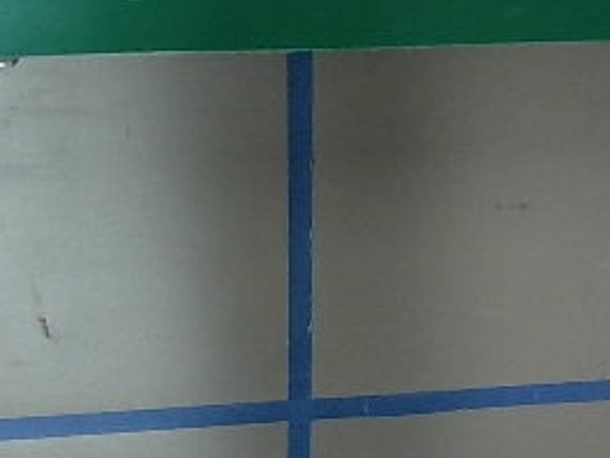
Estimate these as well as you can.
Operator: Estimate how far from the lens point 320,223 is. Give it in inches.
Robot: 17.0 in
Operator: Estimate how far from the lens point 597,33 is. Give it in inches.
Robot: 13.7 in
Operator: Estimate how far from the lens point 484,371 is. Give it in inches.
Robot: 18.3 in
